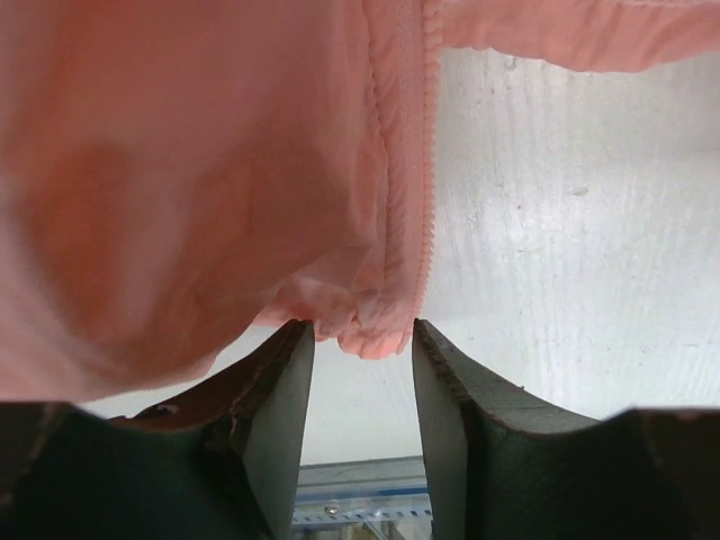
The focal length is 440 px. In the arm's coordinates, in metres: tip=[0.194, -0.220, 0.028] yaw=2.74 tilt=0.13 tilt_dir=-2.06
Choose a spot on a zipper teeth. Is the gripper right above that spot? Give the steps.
Zipper teeth: at (431, 111)
Spot straight below the gripper: (360, 316)
Offset right in the picture ≈ 0.017 m
Offset up in the picture ≈ 0.070 m
Picture right, in the arm's axes = (cos(yaw), sin(yaw)) = (cos(2.74), sin(2.74)) = (-0.920, 0.391)
Picture up, in the arm's axes = (-sin(yaw), cos(yaw)) = (-0.391, -0.920)
Move = offset right × picture right + offset up × picture up = 0.017 × (-0.920, 0.391) + 0.070 × (-0.391, -0.920) = (-0.043, -0.058) m
Target = tip + move = (0.194, -0.220) + (-0.043, -0.058) = (0.151, -0.278) m
Distance to move = √((-0.043)² + (-0.058)²) = 0.072 m
Lined up (within 0.02 m)? 0.072 ≥ 0.02, so no
